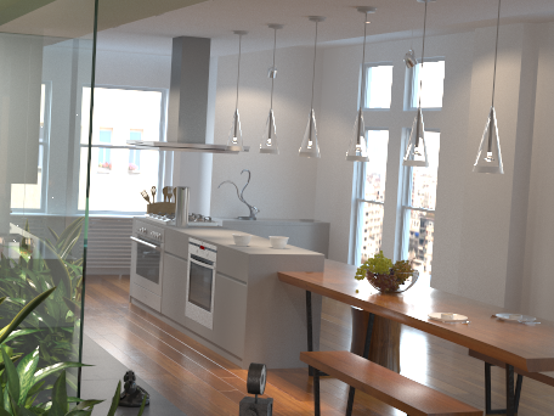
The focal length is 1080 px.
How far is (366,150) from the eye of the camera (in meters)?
7.00

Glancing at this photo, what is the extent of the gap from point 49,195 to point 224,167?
7.65 meters

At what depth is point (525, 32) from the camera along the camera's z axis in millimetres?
8927

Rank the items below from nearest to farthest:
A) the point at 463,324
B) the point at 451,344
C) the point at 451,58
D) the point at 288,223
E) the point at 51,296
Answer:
the point at 51,296 < the point at 463,324 < the point at 451,344 < the point at 451,58 < the point at 288,223

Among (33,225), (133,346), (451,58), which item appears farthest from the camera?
(451,58)

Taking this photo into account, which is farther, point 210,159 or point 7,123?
point 210,159

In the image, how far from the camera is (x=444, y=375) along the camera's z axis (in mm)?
7941

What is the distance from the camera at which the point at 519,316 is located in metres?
6.16

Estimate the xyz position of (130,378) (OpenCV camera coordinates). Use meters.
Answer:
(-0.68, 0.80, 5.00)

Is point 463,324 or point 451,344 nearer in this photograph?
point 463,324

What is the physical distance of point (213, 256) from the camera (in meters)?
8.29

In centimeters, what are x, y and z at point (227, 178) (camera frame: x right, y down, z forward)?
(-56, -34, 1217)

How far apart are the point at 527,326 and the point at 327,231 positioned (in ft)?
20.8

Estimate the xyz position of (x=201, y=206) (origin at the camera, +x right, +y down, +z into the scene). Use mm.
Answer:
(-877, -21, 12383)

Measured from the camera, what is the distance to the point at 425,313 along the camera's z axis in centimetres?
623

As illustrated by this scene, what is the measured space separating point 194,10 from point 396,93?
12.7ft

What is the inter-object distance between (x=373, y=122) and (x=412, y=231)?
4.38 feet

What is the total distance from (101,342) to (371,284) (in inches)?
96.8

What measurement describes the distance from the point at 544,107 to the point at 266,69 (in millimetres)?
4176

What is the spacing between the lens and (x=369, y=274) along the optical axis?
6.93 meters

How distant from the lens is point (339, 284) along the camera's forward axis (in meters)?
7.28

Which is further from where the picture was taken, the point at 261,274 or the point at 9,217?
the point at 261,274

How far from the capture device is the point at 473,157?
375 inches
